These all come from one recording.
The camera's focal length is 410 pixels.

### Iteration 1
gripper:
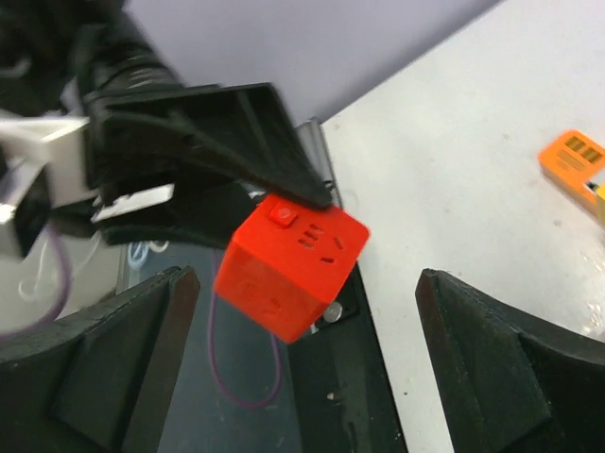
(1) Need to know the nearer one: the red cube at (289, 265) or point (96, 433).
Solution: point (96, 433)
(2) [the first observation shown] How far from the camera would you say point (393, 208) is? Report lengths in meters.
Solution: 0.575m
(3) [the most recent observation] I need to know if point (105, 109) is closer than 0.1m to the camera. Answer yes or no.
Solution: no

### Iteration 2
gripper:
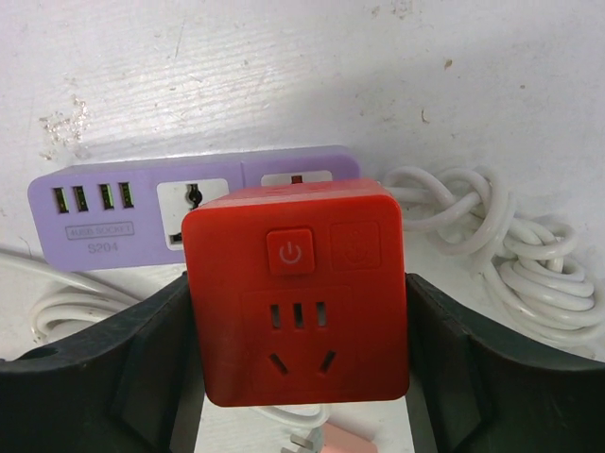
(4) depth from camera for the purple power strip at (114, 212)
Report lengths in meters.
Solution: 0.198m
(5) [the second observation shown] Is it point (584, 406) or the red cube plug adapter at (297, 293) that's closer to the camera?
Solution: point (584, 406)
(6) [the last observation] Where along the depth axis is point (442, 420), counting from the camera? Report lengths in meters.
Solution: 0.090m
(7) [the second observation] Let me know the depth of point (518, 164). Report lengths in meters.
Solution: 0.226m
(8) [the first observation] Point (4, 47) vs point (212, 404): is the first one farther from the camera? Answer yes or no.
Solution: no
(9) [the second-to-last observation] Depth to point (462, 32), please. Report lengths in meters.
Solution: 0.631m
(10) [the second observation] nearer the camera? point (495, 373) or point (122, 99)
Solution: point (495, 373)
